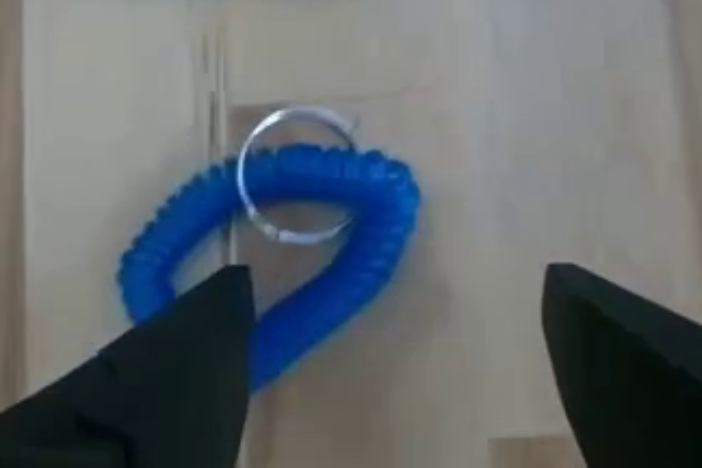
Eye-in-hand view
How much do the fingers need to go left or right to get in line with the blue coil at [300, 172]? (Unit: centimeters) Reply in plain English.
For the blue coil at [300, 172]: 1.9 cm to the left.

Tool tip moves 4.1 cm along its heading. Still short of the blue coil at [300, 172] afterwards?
No.

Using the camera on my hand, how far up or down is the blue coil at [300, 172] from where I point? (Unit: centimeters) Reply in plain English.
Go 1.1 cm up.

